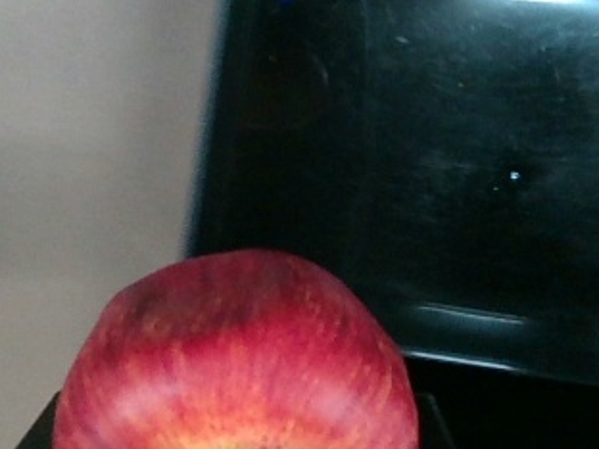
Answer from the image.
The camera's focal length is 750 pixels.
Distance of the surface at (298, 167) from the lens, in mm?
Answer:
394 millimetres.
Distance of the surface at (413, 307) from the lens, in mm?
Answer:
422 millimetres.
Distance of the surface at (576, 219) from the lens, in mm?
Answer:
405 millimetres.
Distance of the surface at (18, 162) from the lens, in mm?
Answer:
393 millimetres.
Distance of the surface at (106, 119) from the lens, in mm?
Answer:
386 millimetres.
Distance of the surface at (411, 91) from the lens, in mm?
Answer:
381 millimetres.
